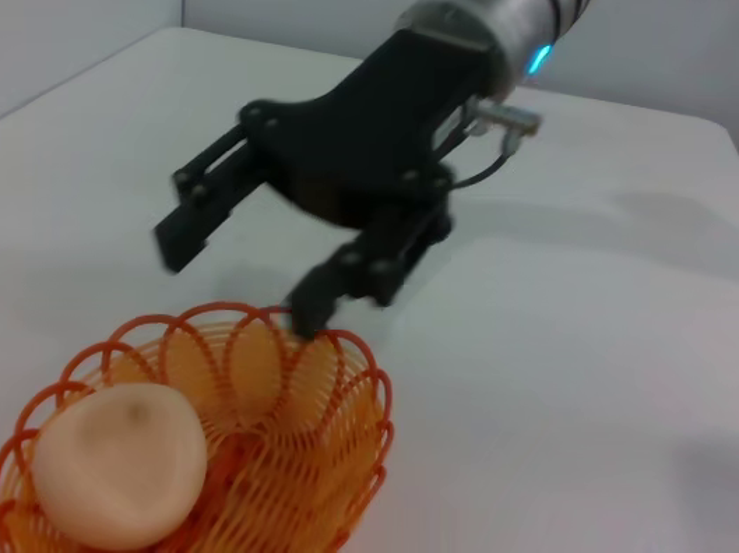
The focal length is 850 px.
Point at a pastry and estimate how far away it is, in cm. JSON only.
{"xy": [118, 465], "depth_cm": 30.4}
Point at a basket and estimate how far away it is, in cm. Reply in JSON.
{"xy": [264, 441], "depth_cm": 36.5}
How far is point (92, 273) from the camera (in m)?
0.49
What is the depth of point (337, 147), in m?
0.31
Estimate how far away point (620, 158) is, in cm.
72.9
